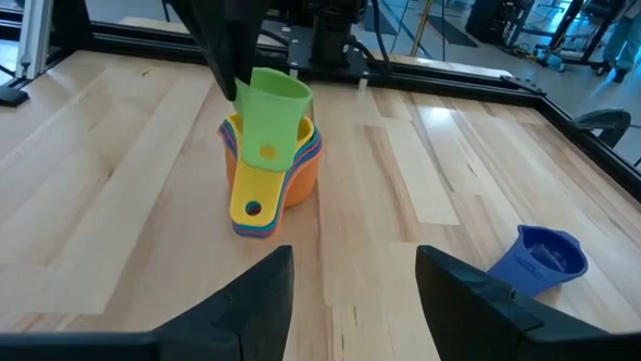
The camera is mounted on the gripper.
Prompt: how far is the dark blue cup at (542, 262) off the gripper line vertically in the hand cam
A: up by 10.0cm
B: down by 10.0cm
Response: B

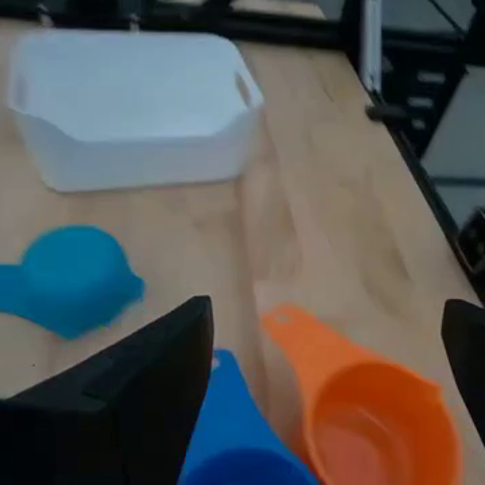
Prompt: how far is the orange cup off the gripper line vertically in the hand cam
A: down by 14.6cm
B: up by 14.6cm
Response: A

